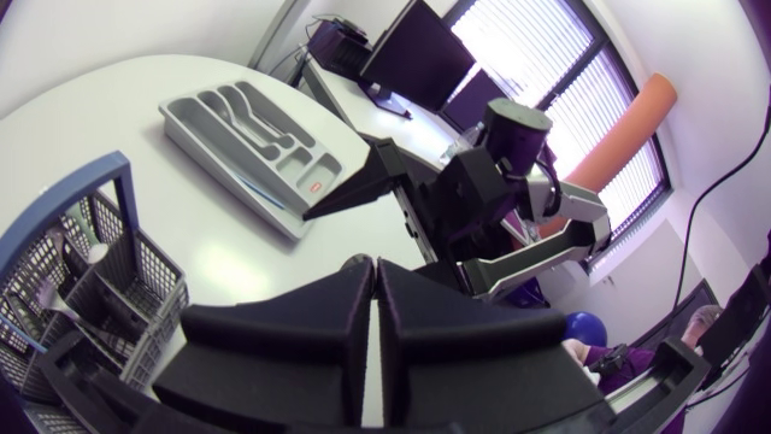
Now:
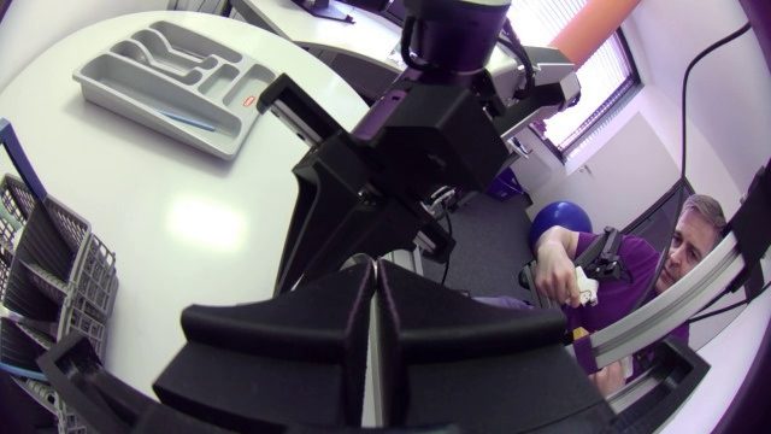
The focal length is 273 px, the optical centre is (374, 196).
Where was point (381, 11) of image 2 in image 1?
[437, 111]
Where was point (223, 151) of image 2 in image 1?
[291, 231]
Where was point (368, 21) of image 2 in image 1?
[424, 119]
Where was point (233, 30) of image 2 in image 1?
[305, 108]
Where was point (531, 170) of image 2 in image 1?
[556, 281]
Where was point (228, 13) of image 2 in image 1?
[297, 83]
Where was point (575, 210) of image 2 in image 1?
[592, 320]
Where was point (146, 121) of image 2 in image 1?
[224, 181]
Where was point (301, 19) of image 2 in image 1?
[365, 108]
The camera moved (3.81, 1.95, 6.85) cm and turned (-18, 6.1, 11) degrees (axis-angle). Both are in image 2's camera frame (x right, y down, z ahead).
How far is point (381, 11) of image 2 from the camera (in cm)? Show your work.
In image 1: (437, 111)
Lens distortion: too large to triangulate
Depth by eye ≈ 130.5 cm
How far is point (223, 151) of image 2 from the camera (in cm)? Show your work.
In image 1: (291, 231)
Lens distortion: too large to triangulate
Depth by eye ≈ 33.6 cm
